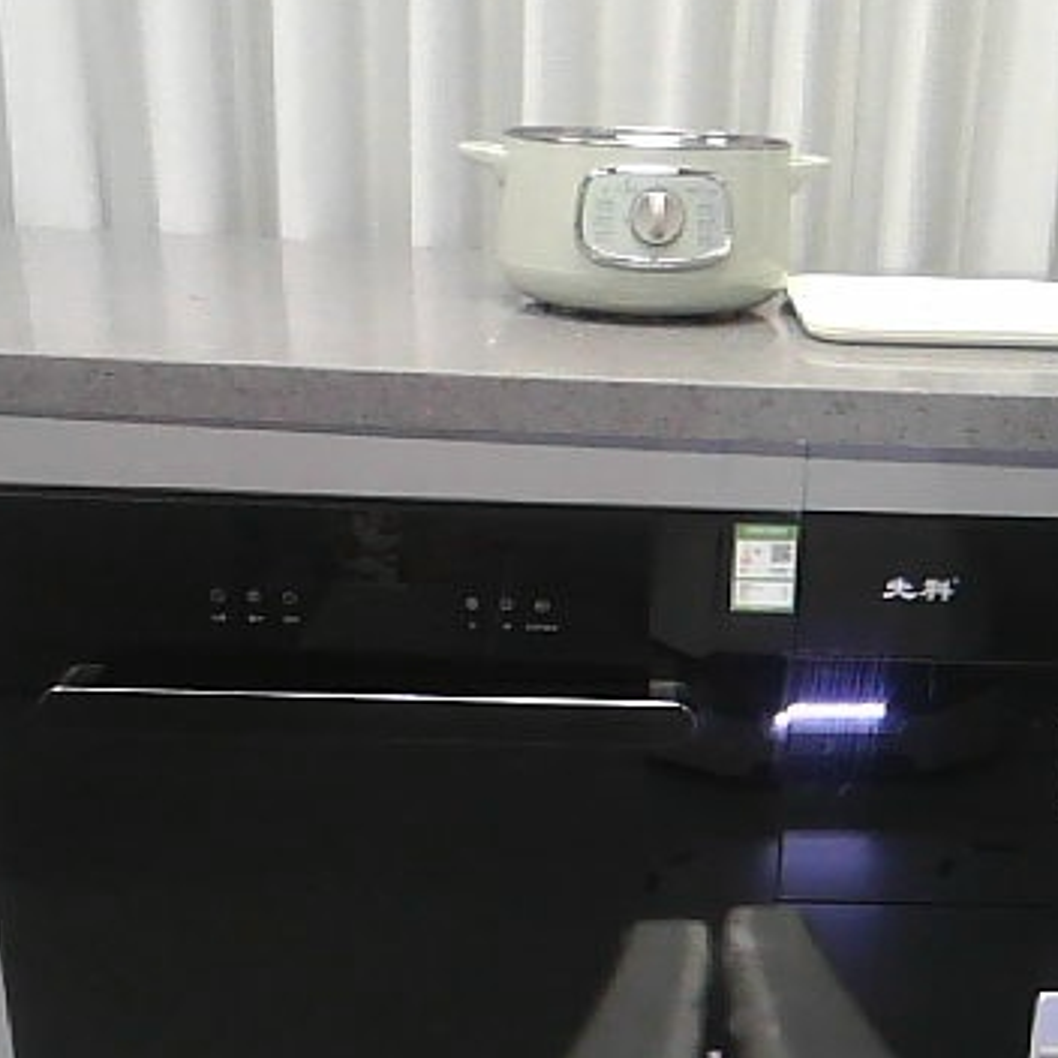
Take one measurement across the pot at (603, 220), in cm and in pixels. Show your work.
Physical size ~ 22.7 cm
Endpoints: (500, 220), (788, 220)
Size in pixels = 788 - 500 = 288 px
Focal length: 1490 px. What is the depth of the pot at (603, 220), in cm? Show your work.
Distance from the camera = focal length * physical size / size in pixels = 1490 * 22.7 / 288 = 117.4 cm
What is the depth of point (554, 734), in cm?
105.6
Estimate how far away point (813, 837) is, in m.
1.117
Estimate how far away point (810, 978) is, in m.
0.104
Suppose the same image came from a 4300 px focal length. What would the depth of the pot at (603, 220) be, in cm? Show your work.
Distance from the camera = focal length * physical size / size in pixels = 4300 * 22.7 / 288 = 338.9 cm
